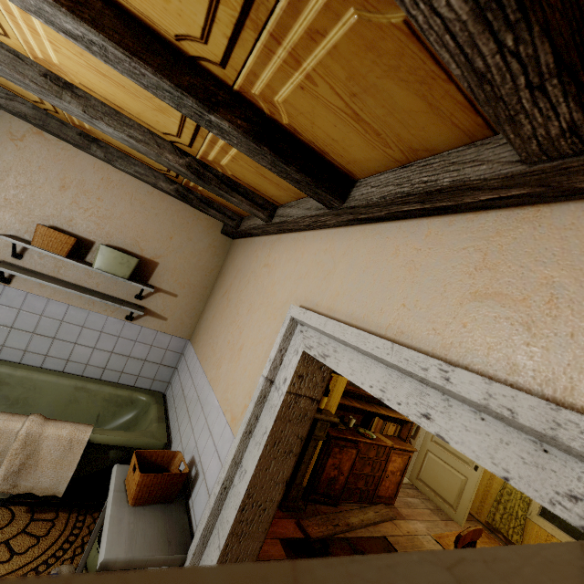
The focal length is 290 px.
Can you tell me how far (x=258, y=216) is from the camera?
2119 millimetres

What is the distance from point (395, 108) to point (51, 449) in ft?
9.73

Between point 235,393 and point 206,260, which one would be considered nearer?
point 235,393

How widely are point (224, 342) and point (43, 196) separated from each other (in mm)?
2249

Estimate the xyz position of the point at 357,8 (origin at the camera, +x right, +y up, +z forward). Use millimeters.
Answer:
(138, 598, 617)

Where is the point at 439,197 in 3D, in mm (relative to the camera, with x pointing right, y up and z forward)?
(477, 306, 945)

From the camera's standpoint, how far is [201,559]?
4.96ft

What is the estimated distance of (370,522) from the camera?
393cm

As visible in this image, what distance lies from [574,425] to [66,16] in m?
1.59

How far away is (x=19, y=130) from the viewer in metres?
2.63

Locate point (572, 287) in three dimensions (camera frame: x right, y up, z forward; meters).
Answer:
(0.64, 0.01, 0.66)

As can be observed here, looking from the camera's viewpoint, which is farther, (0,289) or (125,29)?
(0,289)

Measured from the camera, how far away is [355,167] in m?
1.20

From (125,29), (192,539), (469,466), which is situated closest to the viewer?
(125,29)

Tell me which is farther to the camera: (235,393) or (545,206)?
(235,393)

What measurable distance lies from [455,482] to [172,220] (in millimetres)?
6195

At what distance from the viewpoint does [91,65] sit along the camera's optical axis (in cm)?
126

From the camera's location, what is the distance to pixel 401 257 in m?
1.14

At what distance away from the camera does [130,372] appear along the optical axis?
3291 mm

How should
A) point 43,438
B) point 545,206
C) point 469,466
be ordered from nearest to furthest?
point 545,206 < point 43,438 < point 469,466

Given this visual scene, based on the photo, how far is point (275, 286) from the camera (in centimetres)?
203

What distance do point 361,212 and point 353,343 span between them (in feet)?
1.93

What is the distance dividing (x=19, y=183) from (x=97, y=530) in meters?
2.93
